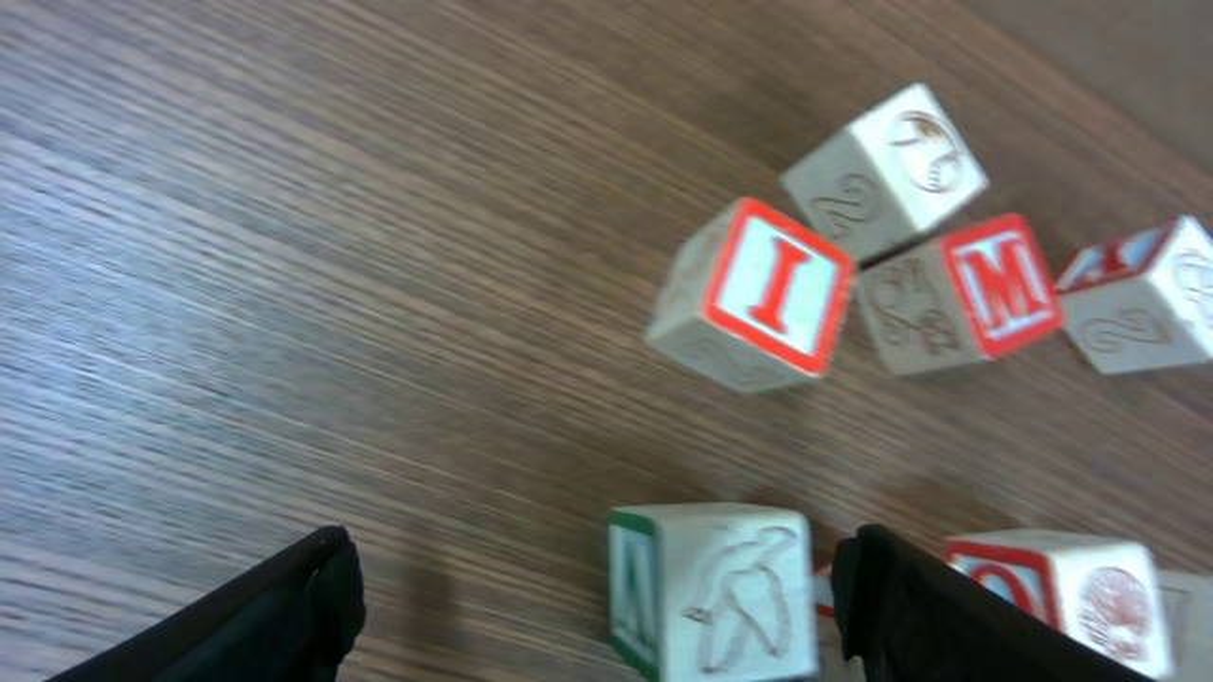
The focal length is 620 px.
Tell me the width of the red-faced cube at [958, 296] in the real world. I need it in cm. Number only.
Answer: 2.9
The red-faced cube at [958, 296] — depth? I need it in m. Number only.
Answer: 0.138
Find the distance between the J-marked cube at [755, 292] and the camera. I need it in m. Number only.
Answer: 0.123
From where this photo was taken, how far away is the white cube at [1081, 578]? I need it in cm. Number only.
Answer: 13.4
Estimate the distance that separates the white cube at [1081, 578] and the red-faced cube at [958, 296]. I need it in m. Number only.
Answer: 0.067
